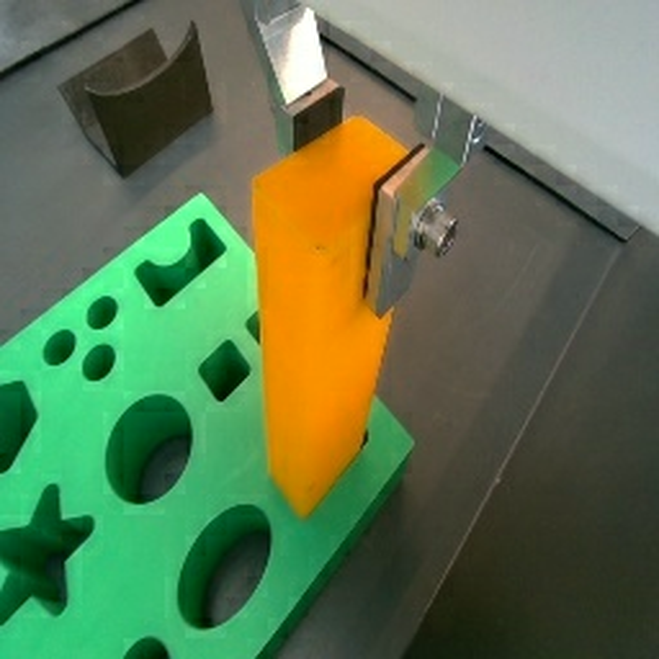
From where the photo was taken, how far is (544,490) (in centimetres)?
22.3

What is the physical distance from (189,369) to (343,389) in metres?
0.137

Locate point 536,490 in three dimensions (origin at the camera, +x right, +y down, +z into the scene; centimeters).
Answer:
(12.4, 6.9, 23.1)

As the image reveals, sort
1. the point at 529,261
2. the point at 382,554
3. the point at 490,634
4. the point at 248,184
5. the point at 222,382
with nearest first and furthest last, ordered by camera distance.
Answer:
the point at 490,634, the point at 382,554, the point at 222,382, the point at 529,261, the point at 248,184

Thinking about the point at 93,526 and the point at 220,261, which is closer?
the point at 93,526

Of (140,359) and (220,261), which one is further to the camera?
(220,261)

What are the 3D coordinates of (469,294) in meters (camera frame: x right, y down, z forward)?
(0.128, -0.024, 0.348)

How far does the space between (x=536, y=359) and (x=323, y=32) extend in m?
0.404

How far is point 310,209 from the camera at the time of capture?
115mm

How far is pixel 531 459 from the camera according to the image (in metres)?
0.260

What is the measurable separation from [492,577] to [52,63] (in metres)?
0.638

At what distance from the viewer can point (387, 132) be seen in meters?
0.440

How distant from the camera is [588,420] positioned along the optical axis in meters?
0.228

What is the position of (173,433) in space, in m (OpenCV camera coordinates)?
(-0.107, 0.055, 0.292)

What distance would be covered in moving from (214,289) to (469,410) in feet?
0.660

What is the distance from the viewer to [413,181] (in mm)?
112

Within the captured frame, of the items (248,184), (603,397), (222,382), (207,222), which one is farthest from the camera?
(248,184)

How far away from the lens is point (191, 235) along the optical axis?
321 millimetres

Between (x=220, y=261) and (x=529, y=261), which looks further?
(x=529, y=261)

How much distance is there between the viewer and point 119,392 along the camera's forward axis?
0.260 metres

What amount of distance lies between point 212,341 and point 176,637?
13.3 centimetres

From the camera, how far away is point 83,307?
28.8 centimetres

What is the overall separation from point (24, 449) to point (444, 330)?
302 mm
